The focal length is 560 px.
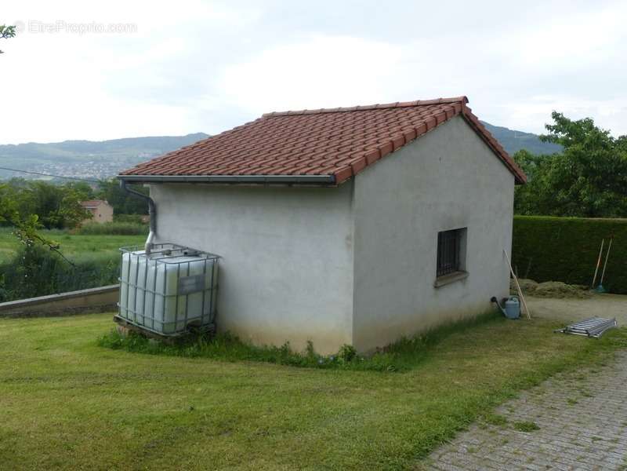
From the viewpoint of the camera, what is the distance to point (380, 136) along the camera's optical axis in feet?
28.6

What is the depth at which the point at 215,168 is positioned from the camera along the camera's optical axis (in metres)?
8.94

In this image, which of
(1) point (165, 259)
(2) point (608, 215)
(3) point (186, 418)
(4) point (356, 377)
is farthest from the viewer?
(2) point (608, 215)

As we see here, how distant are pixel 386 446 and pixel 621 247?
1451cm

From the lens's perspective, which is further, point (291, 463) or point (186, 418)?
point (186, 418)

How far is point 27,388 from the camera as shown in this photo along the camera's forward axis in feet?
21.5

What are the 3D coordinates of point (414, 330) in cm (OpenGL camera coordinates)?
(165, -156, -922)

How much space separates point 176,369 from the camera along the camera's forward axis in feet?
24.3

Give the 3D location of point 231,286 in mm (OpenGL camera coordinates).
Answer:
(-1314, -811, -9055)

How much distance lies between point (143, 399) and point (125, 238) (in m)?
21.8

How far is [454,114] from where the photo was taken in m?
9.86

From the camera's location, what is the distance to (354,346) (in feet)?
25.7

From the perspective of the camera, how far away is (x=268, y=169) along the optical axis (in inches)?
318

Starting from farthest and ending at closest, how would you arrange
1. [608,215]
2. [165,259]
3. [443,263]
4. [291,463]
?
[608,215], [443,263], [165,259], [291,463]

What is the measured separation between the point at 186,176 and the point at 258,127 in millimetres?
3601

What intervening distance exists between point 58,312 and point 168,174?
7.17m

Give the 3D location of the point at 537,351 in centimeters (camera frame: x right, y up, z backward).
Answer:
(357, -185, -901)

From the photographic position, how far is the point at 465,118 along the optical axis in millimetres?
10312

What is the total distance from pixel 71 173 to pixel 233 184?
189ft

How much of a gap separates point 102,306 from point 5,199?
1189cm

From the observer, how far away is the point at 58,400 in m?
5.88

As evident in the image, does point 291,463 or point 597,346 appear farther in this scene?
point 597,346
